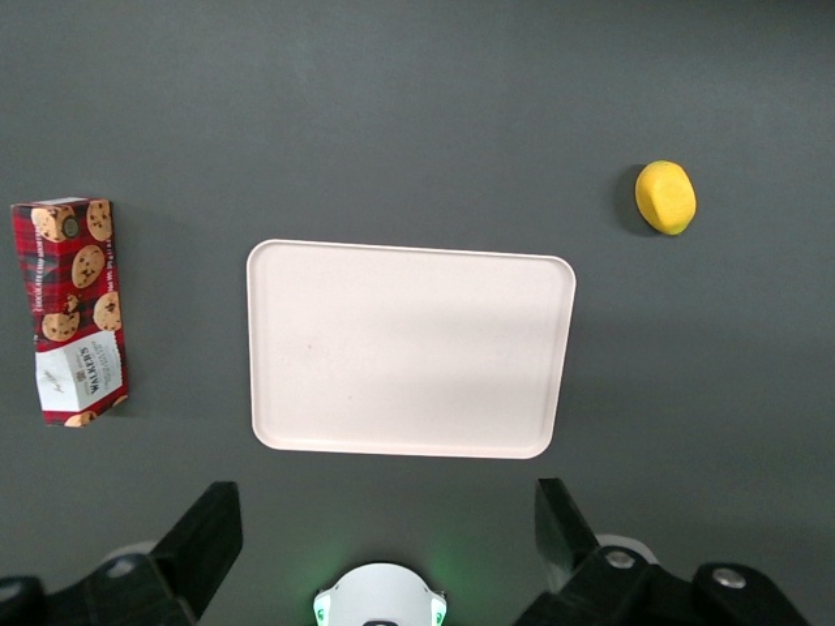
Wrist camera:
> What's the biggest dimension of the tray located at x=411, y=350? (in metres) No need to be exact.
0.34 m or so.
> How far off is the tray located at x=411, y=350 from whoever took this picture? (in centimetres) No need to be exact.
Its depth is about 55 cm.
